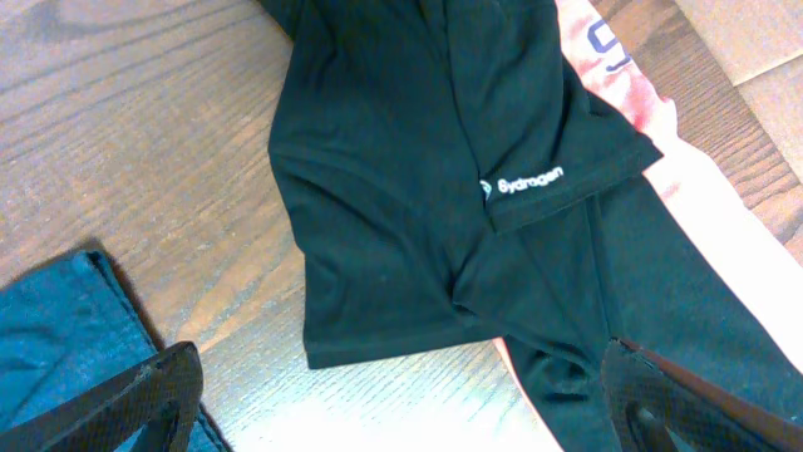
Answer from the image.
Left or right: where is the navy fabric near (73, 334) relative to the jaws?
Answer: Left.
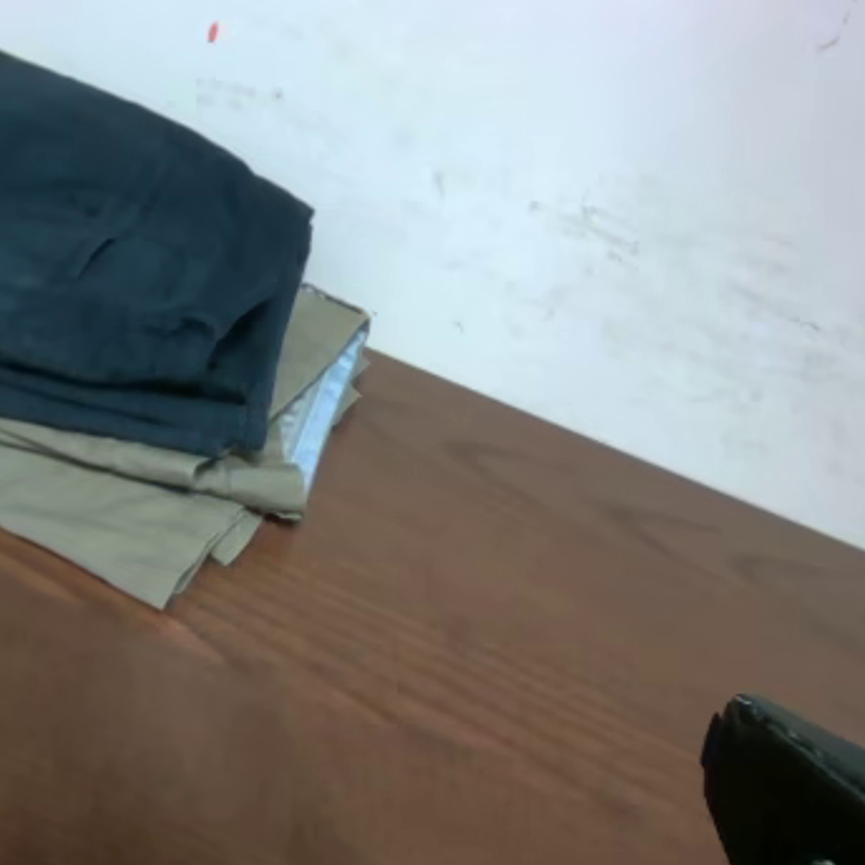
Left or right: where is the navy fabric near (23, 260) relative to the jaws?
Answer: Left.
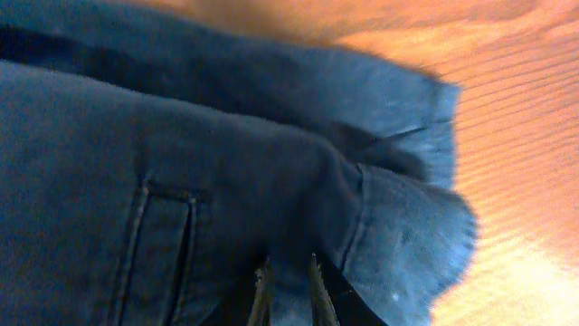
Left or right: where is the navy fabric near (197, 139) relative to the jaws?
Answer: Left.
